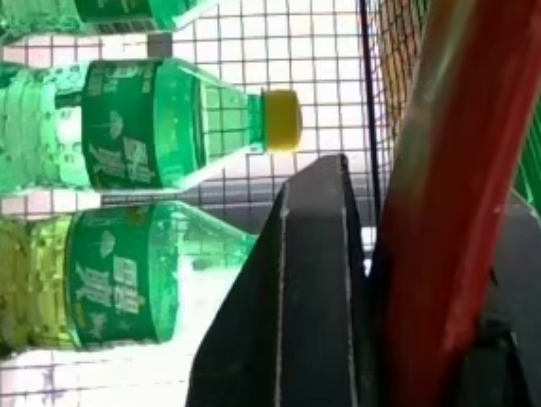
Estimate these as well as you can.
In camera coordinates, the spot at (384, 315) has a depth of 7 cm.
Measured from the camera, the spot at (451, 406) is 7 cm away.
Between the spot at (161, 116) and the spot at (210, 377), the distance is 26 cm.
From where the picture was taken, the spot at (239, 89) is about 34 cm away.
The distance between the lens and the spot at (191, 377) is 7 cm.
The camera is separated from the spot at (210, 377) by 7 cm.
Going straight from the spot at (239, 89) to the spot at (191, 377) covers 28 cm.
